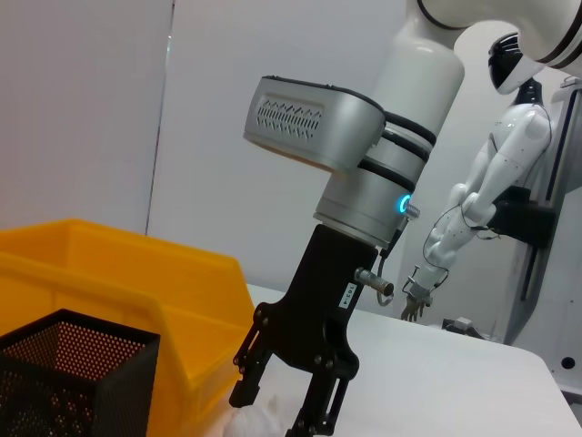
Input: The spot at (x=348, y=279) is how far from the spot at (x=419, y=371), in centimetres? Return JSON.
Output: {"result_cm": 30.3}
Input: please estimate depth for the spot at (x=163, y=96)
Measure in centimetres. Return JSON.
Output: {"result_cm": 84.8}
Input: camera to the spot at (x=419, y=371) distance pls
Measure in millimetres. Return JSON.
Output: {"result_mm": 625}
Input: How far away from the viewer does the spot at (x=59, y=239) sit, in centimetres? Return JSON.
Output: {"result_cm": 53.9}
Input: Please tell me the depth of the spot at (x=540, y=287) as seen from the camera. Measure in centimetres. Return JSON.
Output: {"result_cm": 193.7}
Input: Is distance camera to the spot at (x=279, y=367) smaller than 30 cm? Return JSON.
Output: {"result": false}
